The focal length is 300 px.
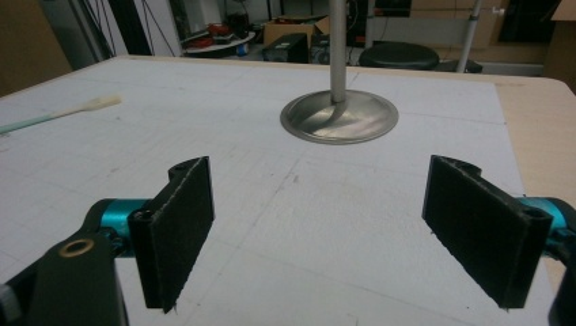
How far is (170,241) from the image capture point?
7.3cm

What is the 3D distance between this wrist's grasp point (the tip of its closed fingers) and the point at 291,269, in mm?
111

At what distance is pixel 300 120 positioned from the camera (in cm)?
36.2

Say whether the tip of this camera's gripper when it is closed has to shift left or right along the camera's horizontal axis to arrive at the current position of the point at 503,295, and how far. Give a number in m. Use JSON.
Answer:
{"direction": "right", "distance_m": 0.043}

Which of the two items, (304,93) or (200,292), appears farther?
(304,93)

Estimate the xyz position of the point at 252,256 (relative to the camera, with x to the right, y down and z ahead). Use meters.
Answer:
(-0.026, 0.068, 0.213)

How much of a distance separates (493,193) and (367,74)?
44.6 cm

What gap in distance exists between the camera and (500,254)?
0.233ft

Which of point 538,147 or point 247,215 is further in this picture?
point 538,147

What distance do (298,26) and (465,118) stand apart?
269.7 centimetres

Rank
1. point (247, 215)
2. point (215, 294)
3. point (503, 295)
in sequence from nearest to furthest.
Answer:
point (503, 295) < point (215, 294) < point (247, 215)

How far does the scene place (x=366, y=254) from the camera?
20.5 cm

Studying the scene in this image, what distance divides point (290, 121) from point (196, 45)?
304.9cm

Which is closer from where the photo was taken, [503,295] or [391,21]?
[503,295]

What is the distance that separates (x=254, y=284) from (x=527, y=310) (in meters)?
0.160

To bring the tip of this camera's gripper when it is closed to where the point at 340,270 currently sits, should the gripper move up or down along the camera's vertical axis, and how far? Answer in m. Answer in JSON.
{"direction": "down", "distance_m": 0.066}

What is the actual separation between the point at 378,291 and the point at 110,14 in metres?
1.709

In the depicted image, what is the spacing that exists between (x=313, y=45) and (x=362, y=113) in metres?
1.752

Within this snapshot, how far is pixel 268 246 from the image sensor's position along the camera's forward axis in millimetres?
218

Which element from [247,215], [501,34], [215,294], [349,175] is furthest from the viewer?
[501,34]

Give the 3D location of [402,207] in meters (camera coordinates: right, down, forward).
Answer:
(0.093, 0.036, 0.239)

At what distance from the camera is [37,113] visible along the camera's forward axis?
47.3cm

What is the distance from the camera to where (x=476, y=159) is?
280mm

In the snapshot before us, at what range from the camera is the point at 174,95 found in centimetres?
48.1

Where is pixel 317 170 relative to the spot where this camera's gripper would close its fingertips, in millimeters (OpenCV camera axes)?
(20, 1, 176)

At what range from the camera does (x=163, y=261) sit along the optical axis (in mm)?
69

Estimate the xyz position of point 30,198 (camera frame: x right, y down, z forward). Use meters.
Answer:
(-0.254, 0.036, 0.290)
